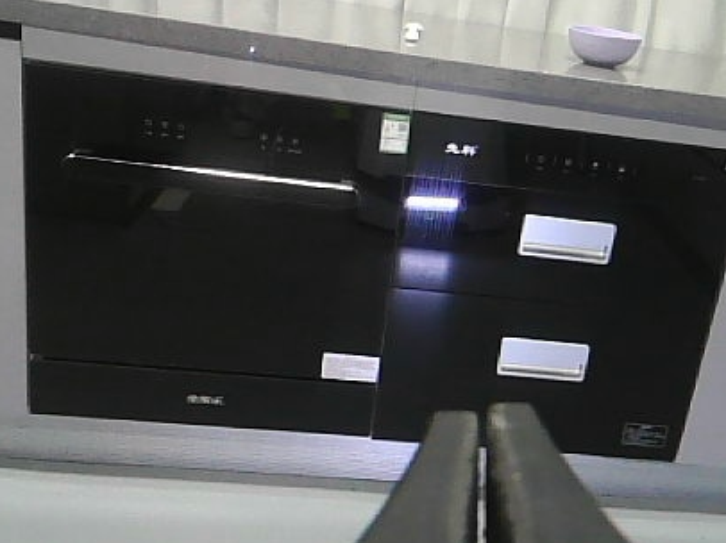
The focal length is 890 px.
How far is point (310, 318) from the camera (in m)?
1.53
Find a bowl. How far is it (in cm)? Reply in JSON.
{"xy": [607, 49], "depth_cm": 152.8}
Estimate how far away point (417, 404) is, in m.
1.62
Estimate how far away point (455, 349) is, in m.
1.58
